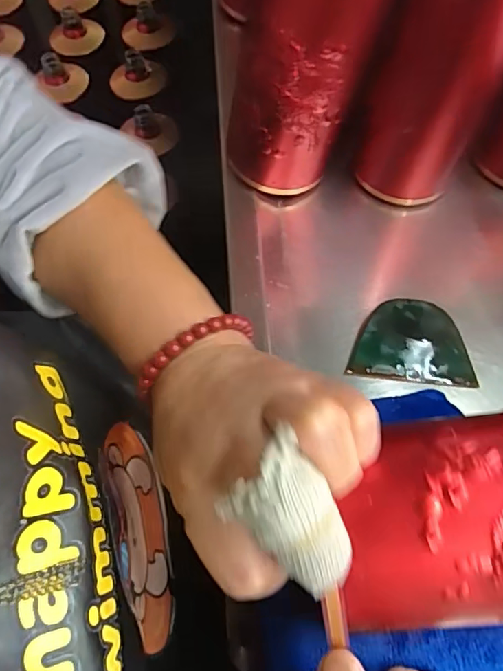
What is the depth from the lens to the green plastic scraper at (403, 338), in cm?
35.9
